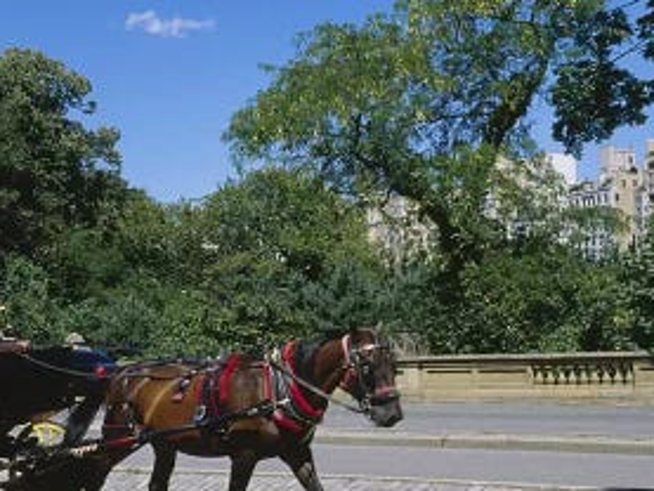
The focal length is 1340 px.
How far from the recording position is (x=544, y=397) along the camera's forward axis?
97.2 ft

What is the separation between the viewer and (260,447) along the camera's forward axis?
29.1 ft

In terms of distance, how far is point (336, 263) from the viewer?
36.6 meters

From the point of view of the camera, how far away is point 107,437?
9671mm

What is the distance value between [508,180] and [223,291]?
925cm

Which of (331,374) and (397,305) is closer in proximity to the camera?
(331,374)

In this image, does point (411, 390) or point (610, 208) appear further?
point (610, 208)

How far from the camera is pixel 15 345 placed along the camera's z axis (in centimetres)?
964

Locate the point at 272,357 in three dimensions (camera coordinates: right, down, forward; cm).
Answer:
(-36, 76, 904)

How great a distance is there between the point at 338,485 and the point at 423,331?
22825 mm

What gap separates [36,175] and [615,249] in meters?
23.0

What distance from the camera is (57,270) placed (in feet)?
196

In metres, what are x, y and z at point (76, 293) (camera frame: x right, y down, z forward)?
(-11.05, 2.15, 59.79)

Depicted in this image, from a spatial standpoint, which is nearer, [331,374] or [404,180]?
[331,374]

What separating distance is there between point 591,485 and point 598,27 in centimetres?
3126

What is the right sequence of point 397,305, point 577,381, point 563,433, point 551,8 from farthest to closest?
1. point 551,8
2. point 397,305
3. point 577,381
4. point 563,433

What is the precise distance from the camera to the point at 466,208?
129ft

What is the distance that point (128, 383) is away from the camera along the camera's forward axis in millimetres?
10013

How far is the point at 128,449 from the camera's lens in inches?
380

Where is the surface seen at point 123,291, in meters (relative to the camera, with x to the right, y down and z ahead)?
(-8.65, 1.97, 57.62)

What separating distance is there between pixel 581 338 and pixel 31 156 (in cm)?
2622

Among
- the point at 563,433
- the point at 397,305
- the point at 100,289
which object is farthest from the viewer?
the point at 100,289

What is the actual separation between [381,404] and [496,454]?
24.1ft
